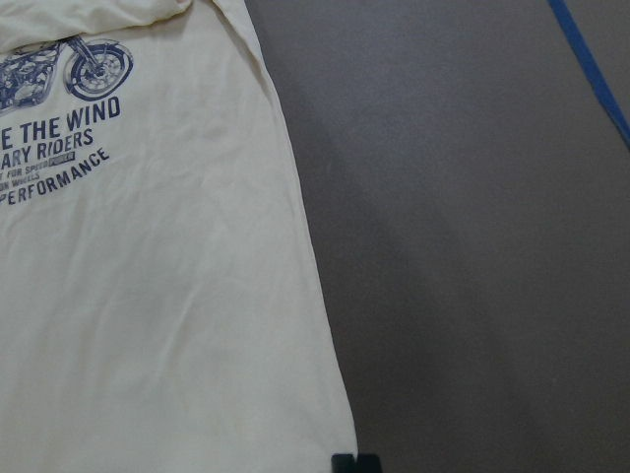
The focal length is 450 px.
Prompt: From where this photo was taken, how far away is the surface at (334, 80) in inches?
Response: approximately 12.2 inches

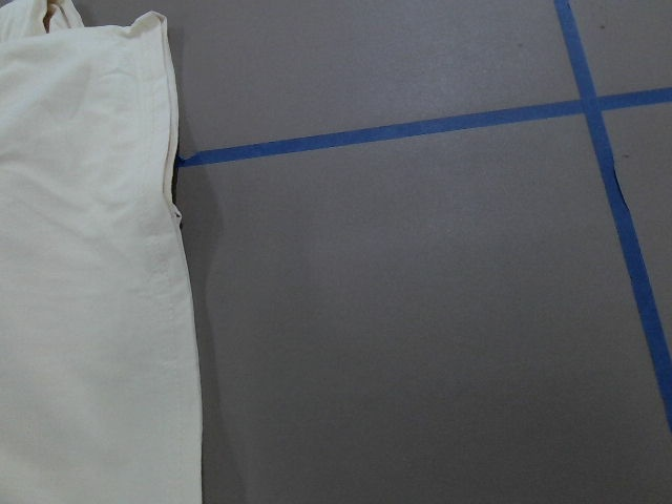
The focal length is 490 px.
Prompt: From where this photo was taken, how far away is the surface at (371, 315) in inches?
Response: approximately 11.1 inches

